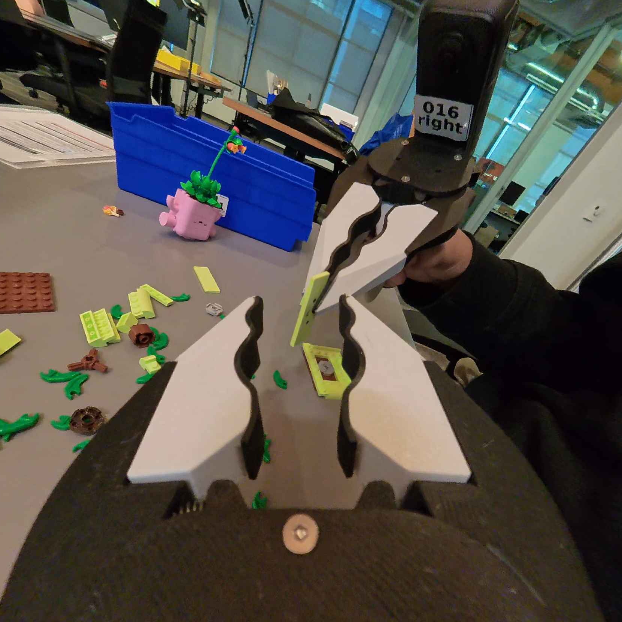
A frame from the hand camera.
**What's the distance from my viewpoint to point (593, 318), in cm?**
30.4 cm or so.

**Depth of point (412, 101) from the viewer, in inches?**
Somewhere near 200.3 in.

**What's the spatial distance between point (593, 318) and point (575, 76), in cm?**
The distance is about 426.6 cm.

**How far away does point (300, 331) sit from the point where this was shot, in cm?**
The depth is 18.4 cm.

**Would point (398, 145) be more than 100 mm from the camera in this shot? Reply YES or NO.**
YES

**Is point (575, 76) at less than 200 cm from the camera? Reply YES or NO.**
NO

